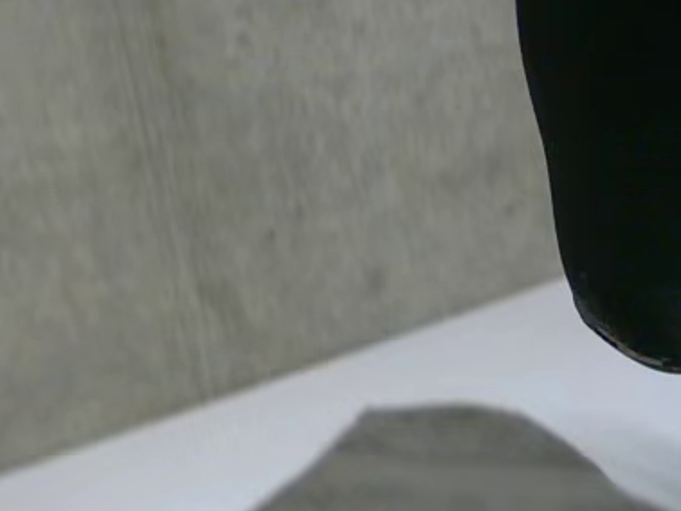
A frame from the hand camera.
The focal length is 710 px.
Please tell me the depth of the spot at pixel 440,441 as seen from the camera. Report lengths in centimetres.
Roughly 53.6 cm from the viewpoint.

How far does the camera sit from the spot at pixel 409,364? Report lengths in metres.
Somewhere near 0.737 m.

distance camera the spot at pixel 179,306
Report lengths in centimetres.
The camera is 70.0 cm from the spot at pixel 179,306.

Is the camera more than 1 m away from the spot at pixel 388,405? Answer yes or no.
no

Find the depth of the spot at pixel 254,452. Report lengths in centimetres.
Looks like 60.3 cm.

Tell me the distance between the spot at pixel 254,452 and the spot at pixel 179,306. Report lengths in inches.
6.8 in

